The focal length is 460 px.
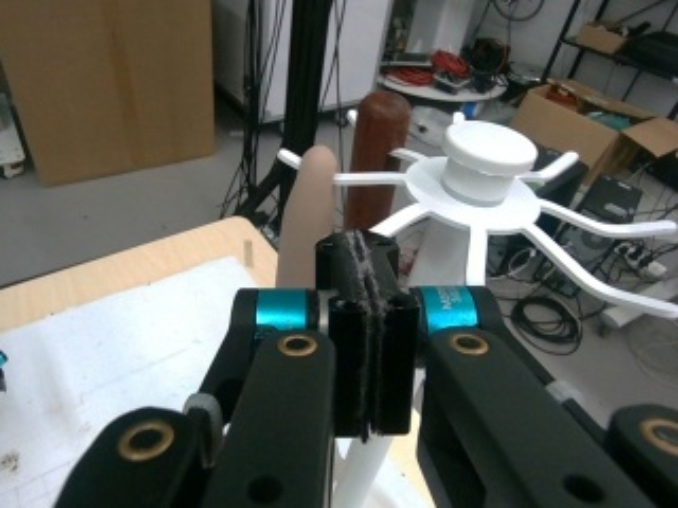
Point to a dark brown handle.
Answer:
[380, 155]

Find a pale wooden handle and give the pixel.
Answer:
(308, 219)

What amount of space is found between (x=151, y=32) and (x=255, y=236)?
1.265 m

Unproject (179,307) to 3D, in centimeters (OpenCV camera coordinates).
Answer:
(-21.7, 7.3, 61.0)

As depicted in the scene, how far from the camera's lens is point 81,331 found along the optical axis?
560mm

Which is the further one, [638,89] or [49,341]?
[638,89]

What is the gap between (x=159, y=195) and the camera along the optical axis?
5.877 ft

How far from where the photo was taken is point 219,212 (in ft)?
5.795

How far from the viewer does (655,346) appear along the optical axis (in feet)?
5.191

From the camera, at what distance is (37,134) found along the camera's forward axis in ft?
5.280

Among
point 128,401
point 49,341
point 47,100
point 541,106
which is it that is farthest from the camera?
point 541,106

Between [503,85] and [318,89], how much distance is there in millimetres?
1848

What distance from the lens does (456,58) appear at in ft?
8.854

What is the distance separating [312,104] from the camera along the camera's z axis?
143.1 centimetres

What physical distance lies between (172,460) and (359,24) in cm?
242.0

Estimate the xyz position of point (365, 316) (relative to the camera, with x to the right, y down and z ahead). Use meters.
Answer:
(0.004, 0.011, 0.081)

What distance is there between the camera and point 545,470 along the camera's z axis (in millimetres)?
49

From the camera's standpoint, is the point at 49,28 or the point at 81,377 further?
the point at 49,28

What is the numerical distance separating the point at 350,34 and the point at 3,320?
205.2 centimetres
